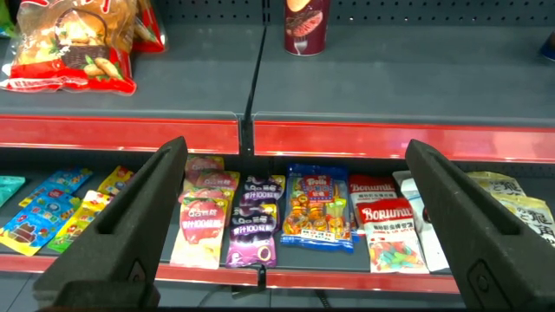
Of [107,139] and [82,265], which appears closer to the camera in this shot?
[82,265]

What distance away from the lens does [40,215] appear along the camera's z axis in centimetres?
71.0

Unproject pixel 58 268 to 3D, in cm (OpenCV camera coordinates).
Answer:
(-5.6, 2.7, 7.2)

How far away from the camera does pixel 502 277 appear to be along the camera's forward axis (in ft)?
0.254

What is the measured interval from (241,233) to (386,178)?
400 millimetres

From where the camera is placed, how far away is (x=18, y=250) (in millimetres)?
678

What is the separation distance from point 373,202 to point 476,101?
0.385m

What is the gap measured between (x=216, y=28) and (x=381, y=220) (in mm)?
530

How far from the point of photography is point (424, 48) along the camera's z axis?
455 millimetres

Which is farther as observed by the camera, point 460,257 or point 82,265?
point 460,257

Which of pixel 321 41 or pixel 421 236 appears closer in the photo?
pixel 321 41

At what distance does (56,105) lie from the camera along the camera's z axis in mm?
348

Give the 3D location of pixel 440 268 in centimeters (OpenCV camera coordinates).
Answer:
(34.7, 22.8, 61.6)

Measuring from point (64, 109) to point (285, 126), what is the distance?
26.9 centimetres

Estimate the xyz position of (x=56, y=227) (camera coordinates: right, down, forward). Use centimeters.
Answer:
(-54.6, 15.9, 69.4)

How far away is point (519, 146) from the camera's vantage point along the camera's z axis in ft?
1.040

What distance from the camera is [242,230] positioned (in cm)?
65.3

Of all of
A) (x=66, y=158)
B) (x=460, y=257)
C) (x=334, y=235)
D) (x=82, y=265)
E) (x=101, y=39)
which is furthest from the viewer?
(x=66, y=158)

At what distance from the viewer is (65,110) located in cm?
34.1

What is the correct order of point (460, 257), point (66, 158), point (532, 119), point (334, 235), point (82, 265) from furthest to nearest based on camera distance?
1. point (66, 158)
2. point (334, 235)
3. point (532, 119)
4. point (460, 257)
5. point (82, 265)

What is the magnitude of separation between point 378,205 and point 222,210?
1.210 ft

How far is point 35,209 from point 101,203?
6.65 inches

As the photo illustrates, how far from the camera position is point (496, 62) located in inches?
16.65
